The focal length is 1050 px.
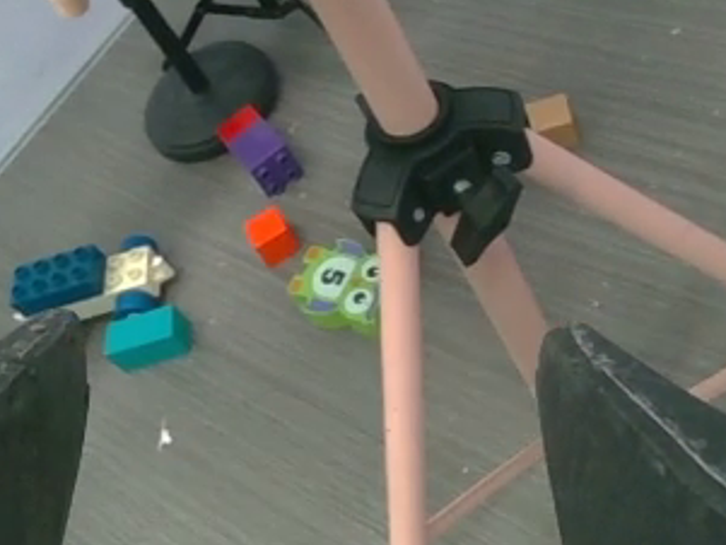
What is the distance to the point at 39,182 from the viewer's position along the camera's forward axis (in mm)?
842

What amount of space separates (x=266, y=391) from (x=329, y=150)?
188 mm

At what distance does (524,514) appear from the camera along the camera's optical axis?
54.3 centimetres

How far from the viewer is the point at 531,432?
56.7 cm

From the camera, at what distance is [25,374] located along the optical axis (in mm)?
121

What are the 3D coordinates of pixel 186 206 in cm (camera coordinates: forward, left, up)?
(76.3, 13.0, 4.9)

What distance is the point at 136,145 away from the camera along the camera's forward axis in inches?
32.32

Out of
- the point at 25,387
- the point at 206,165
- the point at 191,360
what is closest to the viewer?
the point at 25,387

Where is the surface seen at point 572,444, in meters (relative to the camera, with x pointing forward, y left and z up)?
(0.132, -0.026, -0.021)

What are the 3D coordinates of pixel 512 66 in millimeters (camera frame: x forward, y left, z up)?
(713, -102, 142)

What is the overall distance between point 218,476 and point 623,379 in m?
0.533

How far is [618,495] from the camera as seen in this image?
0.113 metres

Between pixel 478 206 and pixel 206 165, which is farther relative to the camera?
pixel 206 165

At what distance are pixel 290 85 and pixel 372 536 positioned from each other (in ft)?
1.197

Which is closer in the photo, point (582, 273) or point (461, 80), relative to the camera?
point (582, 273)

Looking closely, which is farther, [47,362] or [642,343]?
[642,343]

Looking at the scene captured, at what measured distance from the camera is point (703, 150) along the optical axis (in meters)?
0.619

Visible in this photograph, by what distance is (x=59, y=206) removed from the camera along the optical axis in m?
0.818

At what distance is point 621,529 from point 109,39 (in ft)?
2.916

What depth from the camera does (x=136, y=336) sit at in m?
0.677

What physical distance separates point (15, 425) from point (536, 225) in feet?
1.780

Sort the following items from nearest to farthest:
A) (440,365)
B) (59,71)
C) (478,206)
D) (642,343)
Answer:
1. (478,206)
2. (642,343)
3. (440,365)
4. (59,71)

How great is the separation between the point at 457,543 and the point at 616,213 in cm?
25.2
